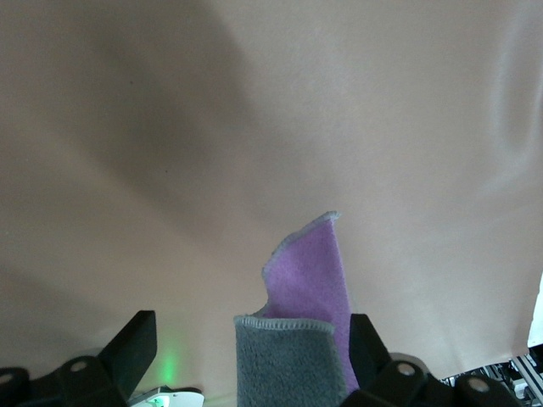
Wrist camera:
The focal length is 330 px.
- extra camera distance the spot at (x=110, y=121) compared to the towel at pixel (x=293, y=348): 17 cm
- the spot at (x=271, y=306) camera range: 19 cm
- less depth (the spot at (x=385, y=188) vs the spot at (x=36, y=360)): the spot at (x=385, y=188)
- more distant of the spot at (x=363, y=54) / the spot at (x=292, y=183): the spot at (x=292, y=183)
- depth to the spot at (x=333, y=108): 37 cm
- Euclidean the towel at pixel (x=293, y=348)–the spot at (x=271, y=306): 3 cm
